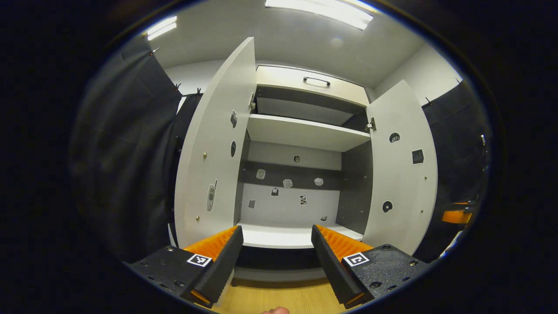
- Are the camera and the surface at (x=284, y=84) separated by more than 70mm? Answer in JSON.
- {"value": true}
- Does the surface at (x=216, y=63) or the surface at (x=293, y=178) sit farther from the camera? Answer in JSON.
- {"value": "surface at (x=216, y=63)"}
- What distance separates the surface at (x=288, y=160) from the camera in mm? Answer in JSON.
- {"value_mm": 208}
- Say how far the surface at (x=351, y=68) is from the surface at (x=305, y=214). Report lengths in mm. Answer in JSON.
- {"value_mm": 455}
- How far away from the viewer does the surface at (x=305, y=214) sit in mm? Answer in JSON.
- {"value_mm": 192}
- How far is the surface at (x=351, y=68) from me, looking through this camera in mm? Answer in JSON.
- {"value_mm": 292}
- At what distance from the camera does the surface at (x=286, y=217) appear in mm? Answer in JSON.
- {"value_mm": 191}
